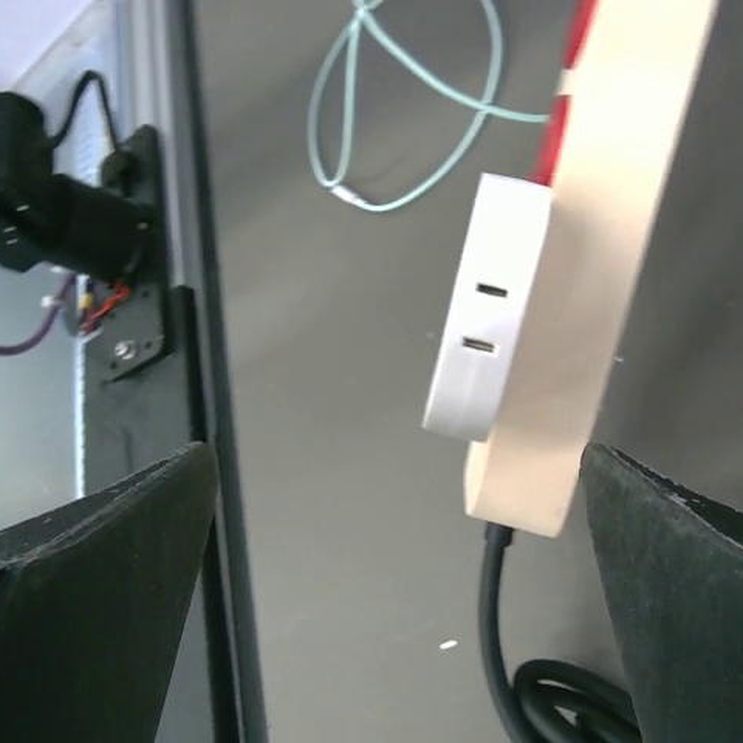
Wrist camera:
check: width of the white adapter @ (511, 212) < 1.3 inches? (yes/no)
Yes.
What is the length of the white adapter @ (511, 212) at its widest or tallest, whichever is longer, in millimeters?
60 millimeters.
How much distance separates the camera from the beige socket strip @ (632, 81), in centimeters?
14.7 centimeters.
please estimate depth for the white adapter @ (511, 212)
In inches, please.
5.2 inches.
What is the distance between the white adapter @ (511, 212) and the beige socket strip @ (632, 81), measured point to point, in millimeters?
50 millimeters.
